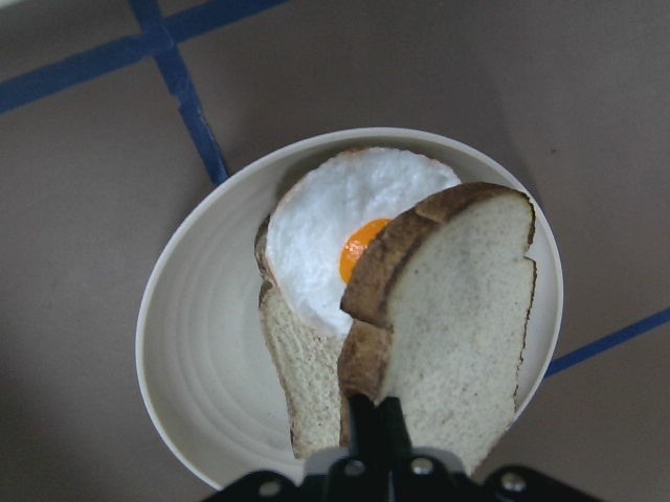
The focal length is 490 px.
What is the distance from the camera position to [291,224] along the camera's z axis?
19.6 cm

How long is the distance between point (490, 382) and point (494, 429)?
1.04 inches

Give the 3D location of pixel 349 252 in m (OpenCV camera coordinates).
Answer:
(0.005, 0.001, 0.199)

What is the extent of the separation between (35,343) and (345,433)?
151 mm

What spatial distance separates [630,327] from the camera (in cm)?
29.1

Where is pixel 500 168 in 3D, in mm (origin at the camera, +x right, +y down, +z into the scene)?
(70, -35, 209)

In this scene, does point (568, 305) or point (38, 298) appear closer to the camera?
point (38, 298)

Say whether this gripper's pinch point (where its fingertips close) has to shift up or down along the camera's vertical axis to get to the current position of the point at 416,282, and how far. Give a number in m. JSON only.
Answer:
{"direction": "up", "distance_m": 0.048}

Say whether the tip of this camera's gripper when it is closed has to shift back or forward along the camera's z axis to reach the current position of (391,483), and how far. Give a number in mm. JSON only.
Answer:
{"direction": "back", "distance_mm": 50}

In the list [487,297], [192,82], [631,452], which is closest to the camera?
[487,297]

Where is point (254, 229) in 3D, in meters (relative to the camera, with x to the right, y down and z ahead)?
(-0.037, -0.010, 0.216)

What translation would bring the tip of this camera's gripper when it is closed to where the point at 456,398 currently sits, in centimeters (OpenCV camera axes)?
(3.2, -0.3, 1.8)

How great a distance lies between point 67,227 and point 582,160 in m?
0.241

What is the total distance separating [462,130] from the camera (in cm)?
22.5

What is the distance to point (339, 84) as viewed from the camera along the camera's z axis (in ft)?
0.677

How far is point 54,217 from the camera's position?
200 millimetres

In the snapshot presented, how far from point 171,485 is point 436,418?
164 mm

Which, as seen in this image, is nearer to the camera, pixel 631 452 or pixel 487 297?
pixel 487 297

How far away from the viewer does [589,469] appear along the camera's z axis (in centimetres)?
32.7

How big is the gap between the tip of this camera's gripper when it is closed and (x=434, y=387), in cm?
2.6

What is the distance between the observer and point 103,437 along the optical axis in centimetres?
24.0

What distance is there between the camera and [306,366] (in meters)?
0.214

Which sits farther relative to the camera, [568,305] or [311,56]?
[568,305]

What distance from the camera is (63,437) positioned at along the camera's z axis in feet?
0.773

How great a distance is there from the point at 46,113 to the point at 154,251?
0.068m

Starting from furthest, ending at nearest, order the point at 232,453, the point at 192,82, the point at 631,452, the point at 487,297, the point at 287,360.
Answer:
the point at 631,452, the point at 232,453, the point at 287,360, the point at 192,82, the point at 487,297

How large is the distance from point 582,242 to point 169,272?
21.0 cm
